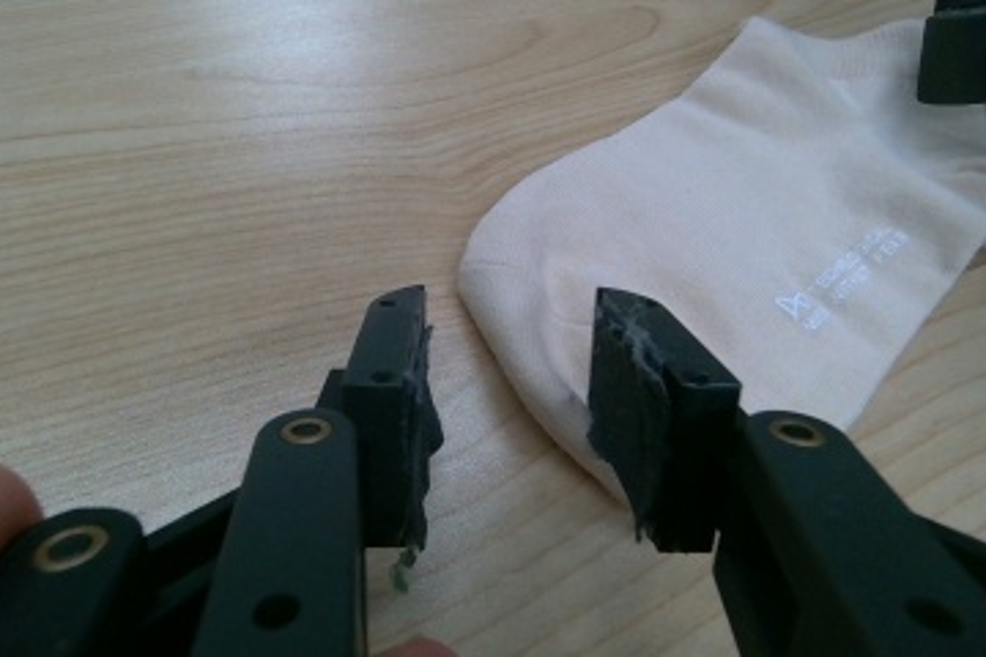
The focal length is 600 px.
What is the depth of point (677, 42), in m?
0.180
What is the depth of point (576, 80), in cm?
16.4
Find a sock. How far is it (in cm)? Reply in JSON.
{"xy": [792, 206], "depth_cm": 15.3}
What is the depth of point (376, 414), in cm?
7.3
